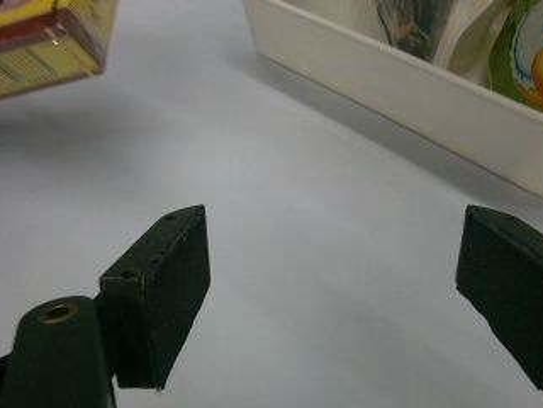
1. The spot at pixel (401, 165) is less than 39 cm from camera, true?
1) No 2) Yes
2)
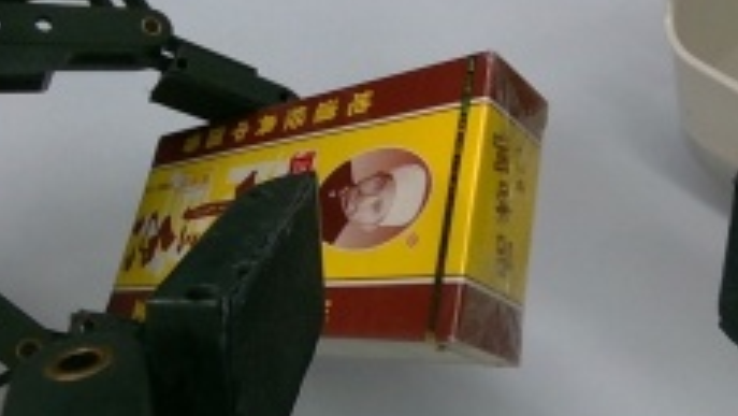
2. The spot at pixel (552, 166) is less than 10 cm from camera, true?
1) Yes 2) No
2)
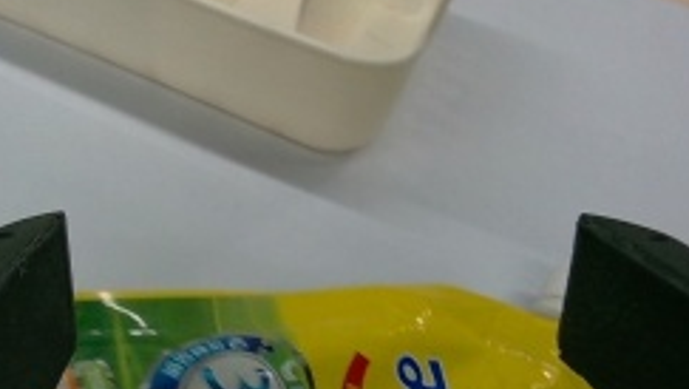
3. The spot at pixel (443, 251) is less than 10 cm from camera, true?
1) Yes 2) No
2)
